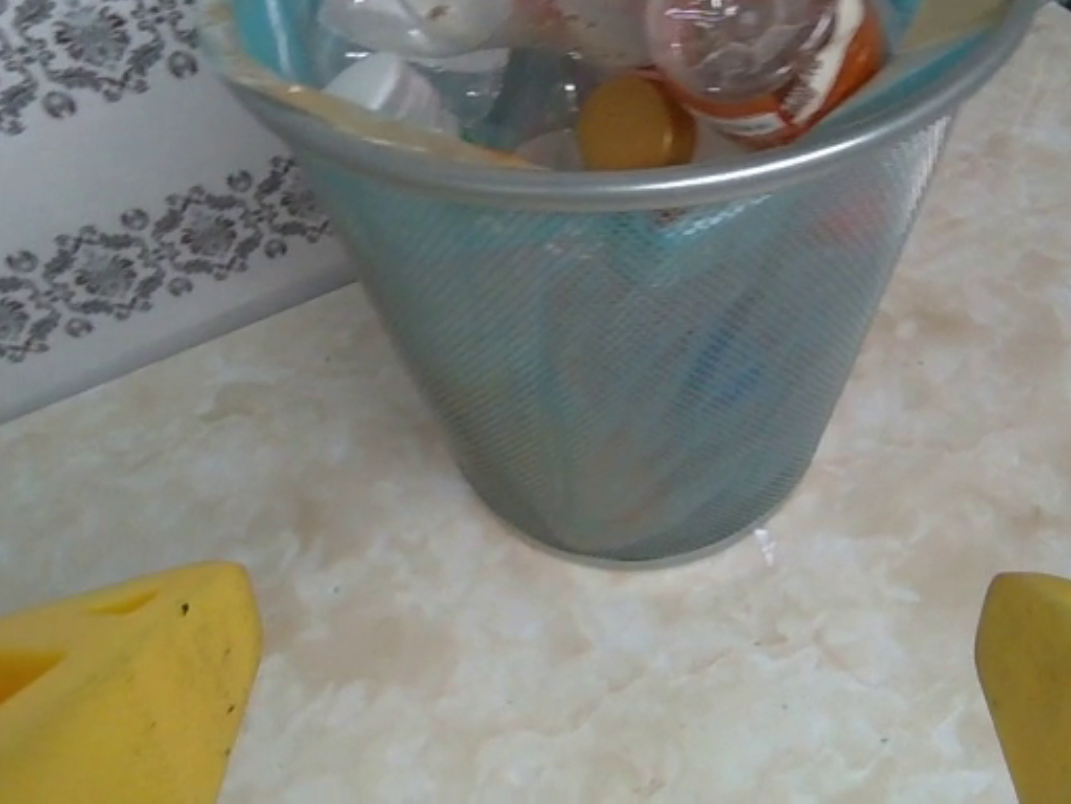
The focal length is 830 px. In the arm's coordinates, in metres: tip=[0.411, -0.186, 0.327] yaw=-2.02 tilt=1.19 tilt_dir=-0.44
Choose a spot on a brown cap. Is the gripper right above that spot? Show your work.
Brown cap: pixel (632, 124)
Going straight down, the gripper lands: below the picture
Error right in the picture ~ 0.004 m
Error up in the picture ~ 0.197 m
Picture right, in the arm's axes = (cos(yaw), sin(yaw)) = (cos(-2.02), sin(-2.02)) = (-0.434, -0.901)
Picture up, in the arm's axes = (-sin(yaw), cos(yaw)) = (0.901, -0.434)
Move = error right * picture right + error up * picture up = 0.004 * (-0.434, -0.901) + 0.197 * (0.901, -0.434) = (0.176, -0.089) m
New position = tip + move = (0.411, -0.186) + (0.176, -0.089) = (0.587, -0.275) m
Length of the move = sqrt(0.176**2 + (-0.089)**2) = 0.197 m
Lined up (within 0.02 m)? 0.197 >= 0.02, so no
